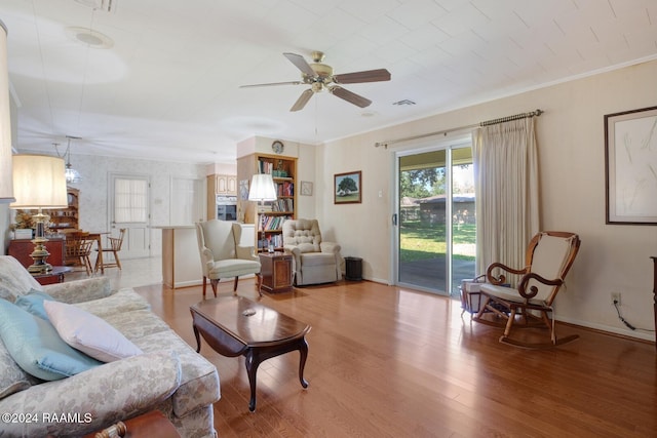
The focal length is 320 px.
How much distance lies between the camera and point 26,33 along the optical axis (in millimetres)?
2504

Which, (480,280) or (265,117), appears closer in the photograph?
(480,280)

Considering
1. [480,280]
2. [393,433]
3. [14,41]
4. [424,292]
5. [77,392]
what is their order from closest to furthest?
[77,392] < [393,433] < [14,41] < [480,280] < [424,292]

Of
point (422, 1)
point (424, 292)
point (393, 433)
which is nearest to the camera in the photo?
point (393, 433)

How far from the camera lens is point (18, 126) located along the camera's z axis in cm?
527

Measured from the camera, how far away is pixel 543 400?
6.52 feet

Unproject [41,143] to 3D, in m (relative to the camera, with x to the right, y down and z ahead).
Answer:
(-5.83, -1.54, 6.53)

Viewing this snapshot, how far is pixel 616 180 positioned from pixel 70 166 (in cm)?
913

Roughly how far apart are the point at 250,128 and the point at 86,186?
194 inches

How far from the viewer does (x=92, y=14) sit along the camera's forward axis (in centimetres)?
230

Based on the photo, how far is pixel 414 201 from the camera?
5.00 metres

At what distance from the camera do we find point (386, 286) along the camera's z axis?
16.7ft

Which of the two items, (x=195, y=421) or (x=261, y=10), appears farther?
(x=261, y=10)

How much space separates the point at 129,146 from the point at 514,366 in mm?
7636

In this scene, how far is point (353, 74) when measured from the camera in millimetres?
2555

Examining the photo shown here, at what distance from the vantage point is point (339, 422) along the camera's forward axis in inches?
70.4

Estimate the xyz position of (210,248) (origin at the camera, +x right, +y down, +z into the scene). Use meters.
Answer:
(-1.72, 0.44, 4.70)

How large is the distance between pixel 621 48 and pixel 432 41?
166 centimetres

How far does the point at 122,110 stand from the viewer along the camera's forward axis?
444 centimetres

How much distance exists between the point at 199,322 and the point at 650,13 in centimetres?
397

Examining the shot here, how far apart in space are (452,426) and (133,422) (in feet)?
5.15

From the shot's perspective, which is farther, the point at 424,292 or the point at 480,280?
the point at 424,292

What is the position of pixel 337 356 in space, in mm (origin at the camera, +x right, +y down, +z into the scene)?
(71, 1112, 2598)
